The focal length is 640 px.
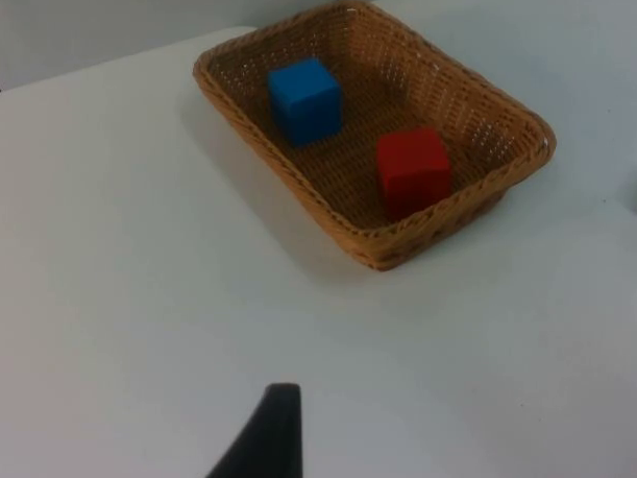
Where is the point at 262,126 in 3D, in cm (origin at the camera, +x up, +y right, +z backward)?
(10.6, -5.3, -60.9)

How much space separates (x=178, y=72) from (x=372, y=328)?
0.385 m

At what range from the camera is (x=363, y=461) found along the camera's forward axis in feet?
1.314

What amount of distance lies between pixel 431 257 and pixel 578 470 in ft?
0.604

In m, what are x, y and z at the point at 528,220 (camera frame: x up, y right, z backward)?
(0.015, 0.170, -0.523)

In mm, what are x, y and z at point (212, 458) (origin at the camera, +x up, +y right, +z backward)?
(-140, -68, -408)

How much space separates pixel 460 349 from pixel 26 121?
19.16 inches

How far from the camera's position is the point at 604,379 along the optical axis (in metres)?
0.428

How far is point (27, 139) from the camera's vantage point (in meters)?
0.636

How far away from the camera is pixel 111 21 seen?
0.688 metres

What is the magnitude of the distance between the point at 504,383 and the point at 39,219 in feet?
1.332

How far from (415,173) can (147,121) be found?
300mm

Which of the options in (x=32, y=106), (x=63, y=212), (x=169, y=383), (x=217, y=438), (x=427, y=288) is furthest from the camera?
(x=32, y=106)

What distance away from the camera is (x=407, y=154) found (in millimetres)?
491

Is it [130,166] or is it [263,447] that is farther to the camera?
[130,166]

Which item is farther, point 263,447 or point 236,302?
point 236,302

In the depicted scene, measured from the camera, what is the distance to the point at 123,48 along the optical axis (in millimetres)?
714

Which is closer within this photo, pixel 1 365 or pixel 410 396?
pixel 410 396

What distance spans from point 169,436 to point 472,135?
0.345m

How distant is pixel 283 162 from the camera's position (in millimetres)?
494

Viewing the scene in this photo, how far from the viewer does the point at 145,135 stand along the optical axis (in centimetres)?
62.8

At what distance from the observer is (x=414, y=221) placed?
0.443m

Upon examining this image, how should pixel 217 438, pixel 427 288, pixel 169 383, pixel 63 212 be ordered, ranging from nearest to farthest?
pixel 217 438, pixel 169 383, pixel 427 288, pixel 63 212
